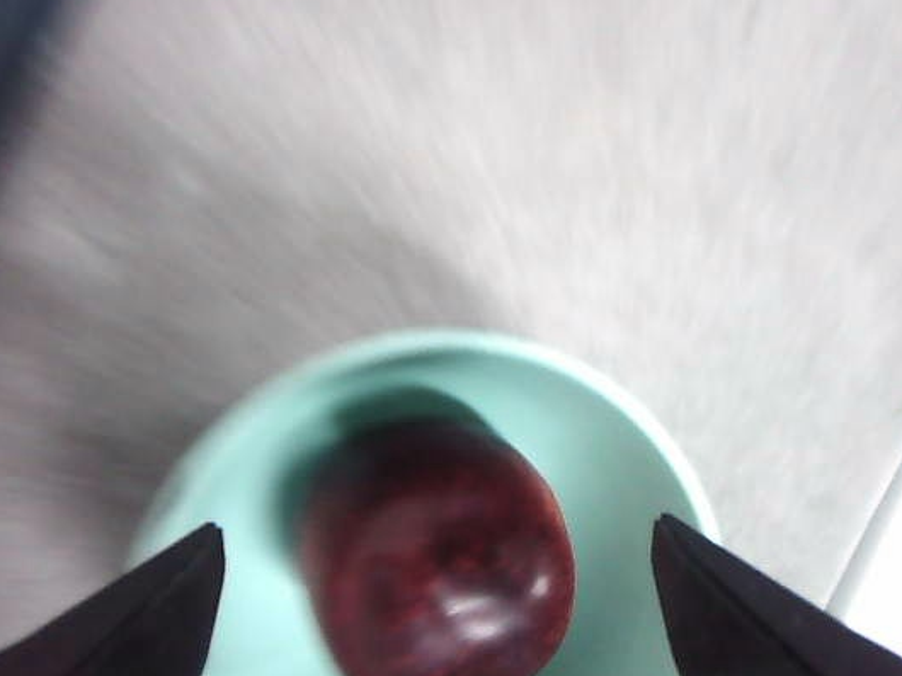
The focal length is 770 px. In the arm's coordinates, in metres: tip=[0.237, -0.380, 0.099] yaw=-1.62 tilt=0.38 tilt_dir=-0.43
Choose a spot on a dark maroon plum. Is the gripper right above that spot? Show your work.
Dark maroon plum: at (438, 554)
Going straight down, the gripper lands at: (425, 505)
Gap right in the image: about 0.002 m
Gap up in the image: about -0.009 m
Image right, in the arm's axes = (cos(yaw), sin(yaw)) = (cos(-1.62), sin(-1.62)) = (-0.049, -0.999)
Image up, in the arm's axes = (-sin(yaw), cos(yaw)) = (0.999, -0.049)
Move = gap right * image right + gap up * image up = 0.002 * (-0.049, -0.999) + (-0.009) * (0.999, -0.049) = (-0.009, -0.002) m
Target = tip + move = (0.237, -0.380) + (-0.009, -0.002) = (0.228, -0.382) m
Distance to move = sqrt((-0.009)^2 + (-0.002)^2) = 0.009 m
Lined up (within 0.02 m)? 0.009 < 0.02, so yes
